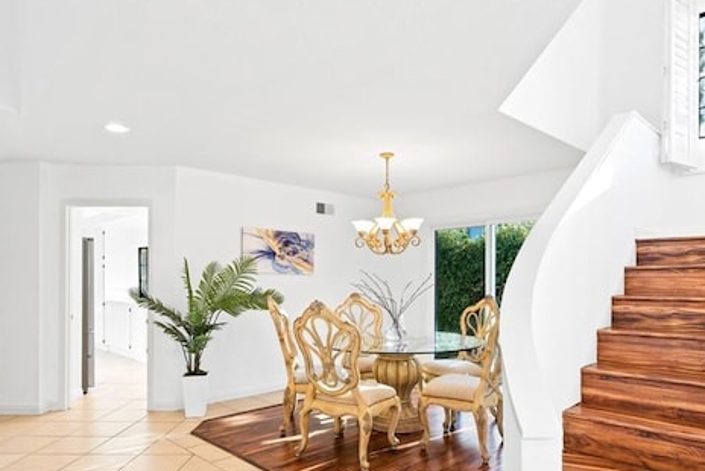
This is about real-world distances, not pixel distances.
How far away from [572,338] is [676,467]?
632mm

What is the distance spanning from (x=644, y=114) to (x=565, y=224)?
280cm

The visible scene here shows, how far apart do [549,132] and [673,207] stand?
1.11 meters

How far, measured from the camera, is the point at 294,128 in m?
3.67

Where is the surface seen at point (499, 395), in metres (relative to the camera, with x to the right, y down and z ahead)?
(1.02, 1.11, 3.25)

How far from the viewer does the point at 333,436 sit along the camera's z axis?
3679 mm

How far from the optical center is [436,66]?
269cm

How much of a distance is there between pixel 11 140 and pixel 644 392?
4.61 m

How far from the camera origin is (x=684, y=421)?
77.0 inches

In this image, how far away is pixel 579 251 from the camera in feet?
7.49

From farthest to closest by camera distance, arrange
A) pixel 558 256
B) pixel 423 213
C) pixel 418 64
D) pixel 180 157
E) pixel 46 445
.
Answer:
pixel 423 213 > pixel 180 157 > pixel 46 445 > pixel 418 64 > pixel 558 256

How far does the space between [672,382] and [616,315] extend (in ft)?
1.94

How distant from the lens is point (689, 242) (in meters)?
2.80

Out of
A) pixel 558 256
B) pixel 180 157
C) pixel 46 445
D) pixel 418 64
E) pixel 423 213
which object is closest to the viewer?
pixel 558 256

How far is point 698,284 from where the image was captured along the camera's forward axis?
8.25 ft

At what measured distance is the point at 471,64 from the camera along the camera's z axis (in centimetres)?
268

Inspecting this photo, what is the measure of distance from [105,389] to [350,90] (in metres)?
4.60

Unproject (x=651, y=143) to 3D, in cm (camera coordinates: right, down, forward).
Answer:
(203, -62, 331)

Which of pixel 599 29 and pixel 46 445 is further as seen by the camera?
pixel 599 29

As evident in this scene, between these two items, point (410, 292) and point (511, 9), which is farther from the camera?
point (410, 292)

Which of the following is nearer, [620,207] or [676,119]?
[620,207]

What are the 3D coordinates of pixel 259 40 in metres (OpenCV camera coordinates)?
(-0.45, -0.95, 2.43)

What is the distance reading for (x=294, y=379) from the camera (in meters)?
3.70
